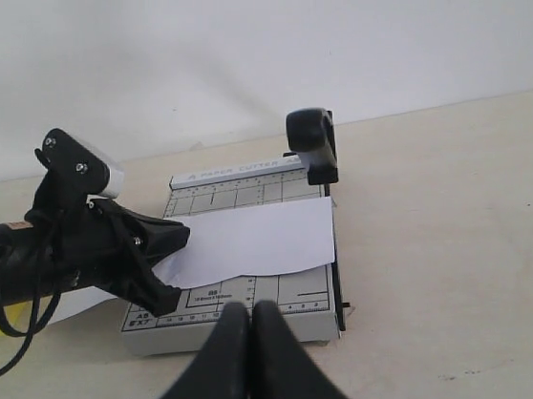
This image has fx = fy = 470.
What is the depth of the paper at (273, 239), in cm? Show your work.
Real size ≈ 15.2 cm
Opposite edges: (173, 254), (332, 231)
Apparent size = sqrt((332 - 173)^2 + (254 - 231)^2) = 161 px
Distance from the camera = focal length * real size / apparent size = 470 * 15.2 / 161 = 44.4 cm
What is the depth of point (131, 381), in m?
0.393
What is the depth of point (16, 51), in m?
0.636
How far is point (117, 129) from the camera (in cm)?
69.9
